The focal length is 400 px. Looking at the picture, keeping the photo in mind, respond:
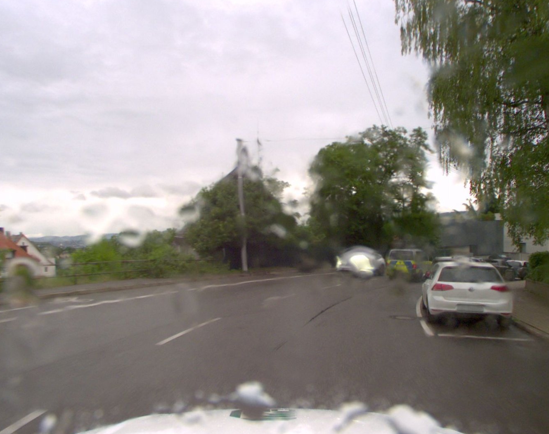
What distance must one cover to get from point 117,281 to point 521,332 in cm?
1435

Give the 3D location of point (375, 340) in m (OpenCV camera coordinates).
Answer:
(1.83, 2.23, 7.17)

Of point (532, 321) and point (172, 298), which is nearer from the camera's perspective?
point (532, 321)

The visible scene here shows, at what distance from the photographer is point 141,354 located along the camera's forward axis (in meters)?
5.89

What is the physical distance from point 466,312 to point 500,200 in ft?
35.4

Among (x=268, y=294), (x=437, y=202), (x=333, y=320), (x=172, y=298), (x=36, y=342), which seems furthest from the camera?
(x=437, y=202)

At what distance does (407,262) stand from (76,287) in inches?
702

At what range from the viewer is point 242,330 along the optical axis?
782cm

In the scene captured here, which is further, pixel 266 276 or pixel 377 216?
pixel 377 216

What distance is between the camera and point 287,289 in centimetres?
1666

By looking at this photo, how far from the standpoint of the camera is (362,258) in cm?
2766

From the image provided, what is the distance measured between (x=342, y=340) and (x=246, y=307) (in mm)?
4641

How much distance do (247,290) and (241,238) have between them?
407 inches

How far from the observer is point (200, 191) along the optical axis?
29.5 meters

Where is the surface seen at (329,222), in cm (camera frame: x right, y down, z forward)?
(567, 67, 4238)

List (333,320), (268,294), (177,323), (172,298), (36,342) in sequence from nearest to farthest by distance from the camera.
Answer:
(36,342) → (177,323) → (333,320) → (172,298) → (268,294)

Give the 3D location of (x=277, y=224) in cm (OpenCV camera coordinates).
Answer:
(13, 53, 2797)

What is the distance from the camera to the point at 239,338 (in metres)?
7.20

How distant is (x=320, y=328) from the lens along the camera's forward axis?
327 inches

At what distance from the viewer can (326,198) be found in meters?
40.8

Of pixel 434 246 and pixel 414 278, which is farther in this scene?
pixel 434 246

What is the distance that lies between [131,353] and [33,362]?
4.30 ft

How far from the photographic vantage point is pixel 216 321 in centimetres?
884
